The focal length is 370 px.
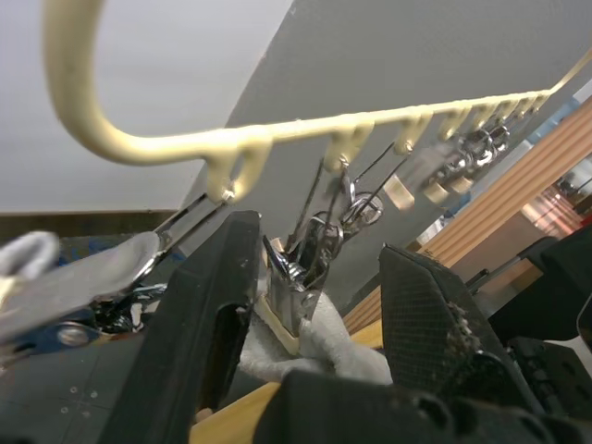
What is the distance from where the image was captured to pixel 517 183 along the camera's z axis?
1.452ft

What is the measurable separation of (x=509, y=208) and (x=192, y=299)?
482 mm

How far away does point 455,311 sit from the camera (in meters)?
0.071

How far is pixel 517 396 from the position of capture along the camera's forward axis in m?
0.060

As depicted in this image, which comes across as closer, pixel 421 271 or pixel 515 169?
pixel 421 271

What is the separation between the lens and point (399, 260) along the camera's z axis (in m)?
0.095

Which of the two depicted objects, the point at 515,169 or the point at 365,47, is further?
the point at 365,47

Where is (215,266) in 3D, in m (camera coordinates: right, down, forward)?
(-0.016, 0.009, 0.072)

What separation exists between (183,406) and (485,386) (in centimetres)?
5.1

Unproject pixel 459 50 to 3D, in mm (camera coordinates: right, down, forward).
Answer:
(293, -306, 648)

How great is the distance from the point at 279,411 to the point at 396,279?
0.057 meters

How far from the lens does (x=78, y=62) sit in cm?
6.6

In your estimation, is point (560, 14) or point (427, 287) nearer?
point (427, 287)

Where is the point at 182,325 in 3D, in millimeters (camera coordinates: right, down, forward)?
(-19, 17, 60)

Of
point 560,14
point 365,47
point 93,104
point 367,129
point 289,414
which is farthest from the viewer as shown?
point 365,47

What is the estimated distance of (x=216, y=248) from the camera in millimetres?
78

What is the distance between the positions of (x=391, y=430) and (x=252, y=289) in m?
0.035

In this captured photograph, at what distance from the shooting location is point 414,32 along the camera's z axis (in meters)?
0.702

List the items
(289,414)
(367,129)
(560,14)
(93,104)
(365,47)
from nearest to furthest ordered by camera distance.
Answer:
(289,414) → (93,104) → (367,129) → (560,14) → (365,47)

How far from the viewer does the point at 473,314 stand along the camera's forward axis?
2.79 inches

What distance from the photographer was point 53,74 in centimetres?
6.4

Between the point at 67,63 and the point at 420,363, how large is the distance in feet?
0.285

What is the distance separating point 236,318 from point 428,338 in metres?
0.039
